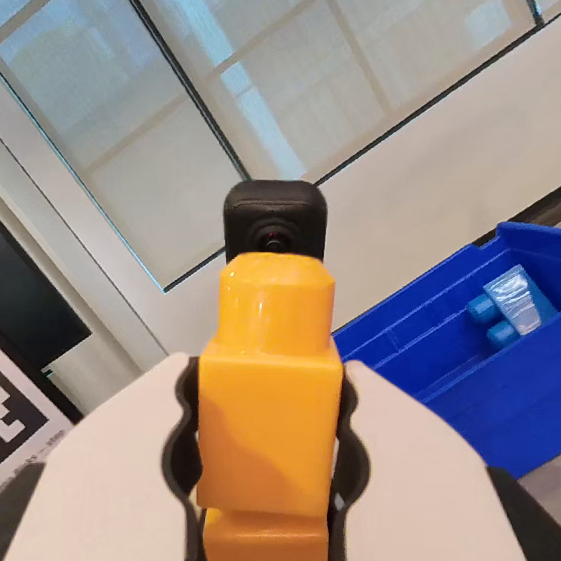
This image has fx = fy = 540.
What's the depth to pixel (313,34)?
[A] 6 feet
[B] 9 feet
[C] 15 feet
[B]
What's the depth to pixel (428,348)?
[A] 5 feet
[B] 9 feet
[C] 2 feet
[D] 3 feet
[C]
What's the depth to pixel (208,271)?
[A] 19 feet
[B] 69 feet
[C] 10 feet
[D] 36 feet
[C]
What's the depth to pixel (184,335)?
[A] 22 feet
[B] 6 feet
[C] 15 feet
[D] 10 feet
[D]
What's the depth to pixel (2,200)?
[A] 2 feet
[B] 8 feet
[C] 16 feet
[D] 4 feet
[B]
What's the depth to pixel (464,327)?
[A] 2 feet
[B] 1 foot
[A]
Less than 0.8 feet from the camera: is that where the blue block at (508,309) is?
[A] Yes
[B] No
[B]
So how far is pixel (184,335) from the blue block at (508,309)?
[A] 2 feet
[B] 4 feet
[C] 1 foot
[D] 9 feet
[D]
